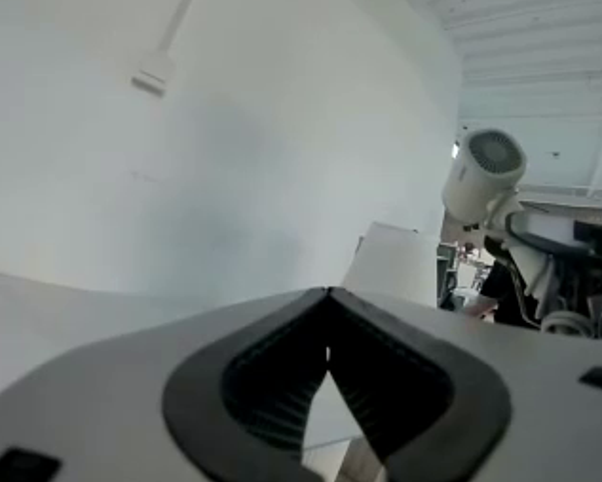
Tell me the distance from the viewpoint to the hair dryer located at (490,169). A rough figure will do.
10 inches

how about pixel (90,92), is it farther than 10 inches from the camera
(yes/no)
yes

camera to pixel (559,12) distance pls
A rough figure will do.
38 inches

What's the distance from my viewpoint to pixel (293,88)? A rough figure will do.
36 inches

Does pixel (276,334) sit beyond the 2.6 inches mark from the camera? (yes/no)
yes

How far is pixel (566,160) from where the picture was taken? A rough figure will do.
119 inches

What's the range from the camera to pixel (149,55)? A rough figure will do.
22 inches

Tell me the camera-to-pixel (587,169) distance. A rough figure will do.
121 inches

